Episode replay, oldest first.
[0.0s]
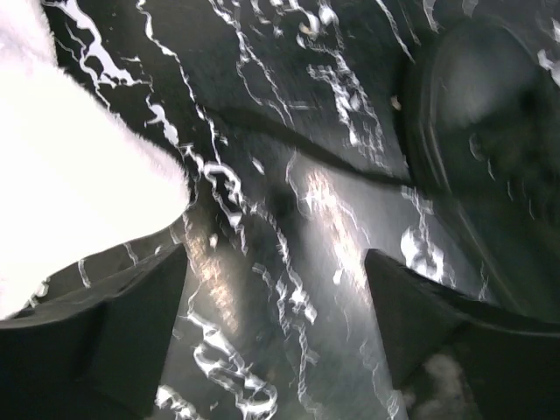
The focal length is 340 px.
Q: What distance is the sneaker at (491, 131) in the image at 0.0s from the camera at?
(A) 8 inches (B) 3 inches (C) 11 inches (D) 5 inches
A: A
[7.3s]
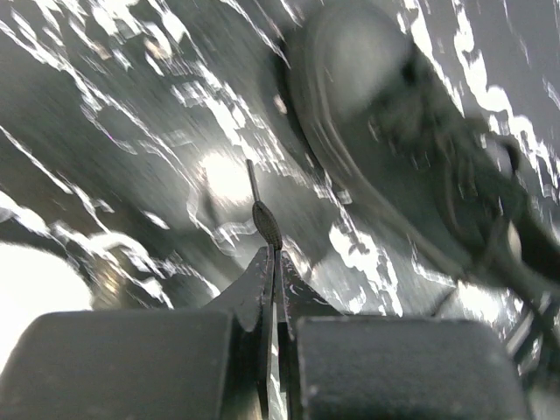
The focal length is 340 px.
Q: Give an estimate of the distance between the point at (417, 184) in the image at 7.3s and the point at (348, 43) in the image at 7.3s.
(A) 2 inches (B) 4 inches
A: B
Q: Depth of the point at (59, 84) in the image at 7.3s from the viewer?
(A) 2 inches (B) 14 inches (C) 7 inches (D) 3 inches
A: C
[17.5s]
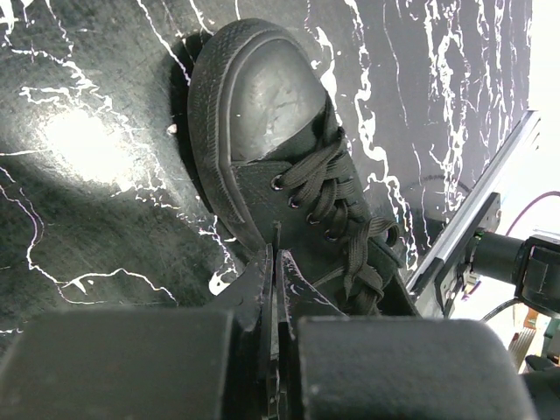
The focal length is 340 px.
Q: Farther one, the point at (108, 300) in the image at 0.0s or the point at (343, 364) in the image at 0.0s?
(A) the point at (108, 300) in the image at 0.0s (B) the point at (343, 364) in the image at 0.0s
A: B
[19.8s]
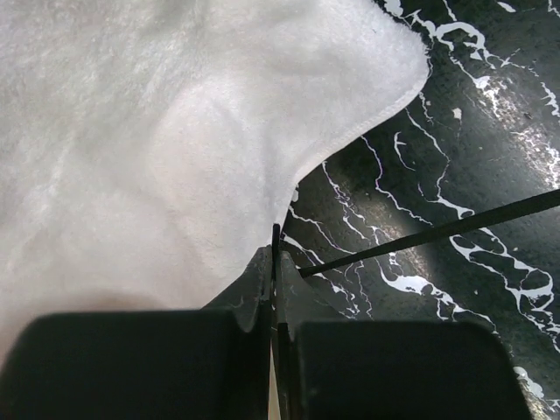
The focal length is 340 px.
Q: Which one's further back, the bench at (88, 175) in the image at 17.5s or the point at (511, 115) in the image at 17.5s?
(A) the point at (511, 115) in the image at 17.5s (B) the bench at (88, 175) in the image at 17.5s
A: A
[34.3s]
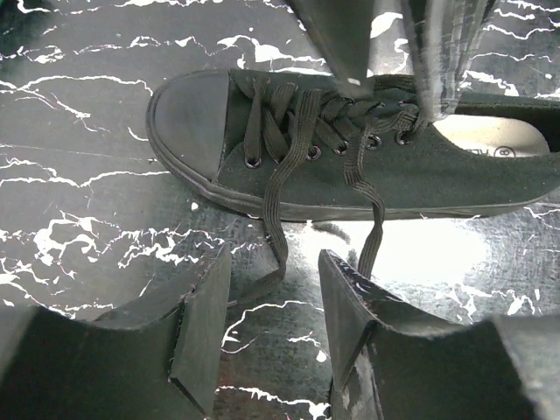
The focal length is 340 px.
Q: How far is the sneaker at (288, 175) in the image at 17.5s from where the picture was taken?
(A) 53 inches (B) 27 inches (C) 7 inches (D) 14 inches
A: C
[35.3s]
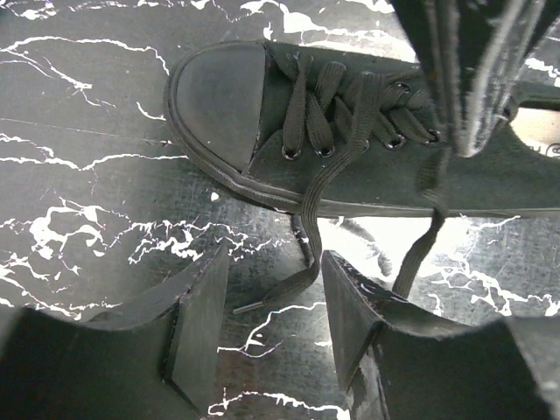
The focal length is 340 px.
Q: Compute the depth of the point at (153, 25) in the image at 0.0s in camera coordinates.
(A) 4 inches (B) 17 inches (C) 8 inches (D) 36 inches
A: C
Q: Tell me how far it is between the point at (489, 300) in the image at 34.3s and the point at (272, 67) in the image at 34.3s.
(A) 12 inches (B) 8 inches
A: B
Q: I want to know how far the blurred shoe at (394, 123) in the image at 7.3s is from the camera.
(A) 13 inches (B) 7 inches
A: B
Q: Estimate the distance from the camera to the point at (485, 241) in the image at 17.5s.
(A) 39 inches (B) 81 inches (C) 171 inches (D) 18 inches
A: D
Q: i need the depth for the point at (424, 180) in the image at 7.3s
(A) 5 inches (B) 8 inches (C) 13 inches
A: B
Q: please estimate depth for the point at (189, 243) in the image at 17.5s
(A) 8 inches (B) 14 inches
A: A
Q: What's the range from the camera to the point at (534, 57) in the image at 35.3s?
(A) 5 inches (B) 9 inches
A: B
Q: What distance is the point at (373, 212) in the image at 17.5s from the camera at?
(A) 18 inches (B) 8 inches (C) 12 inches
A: C
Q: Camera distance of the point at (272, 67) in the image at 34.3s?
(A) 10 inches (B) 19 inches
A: A
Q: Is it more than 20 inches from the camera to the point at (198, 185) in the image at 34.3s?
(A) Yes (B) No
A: B
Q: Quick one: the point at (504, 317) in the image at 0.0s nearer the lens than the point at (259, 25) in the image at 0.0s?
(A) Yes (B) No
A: A
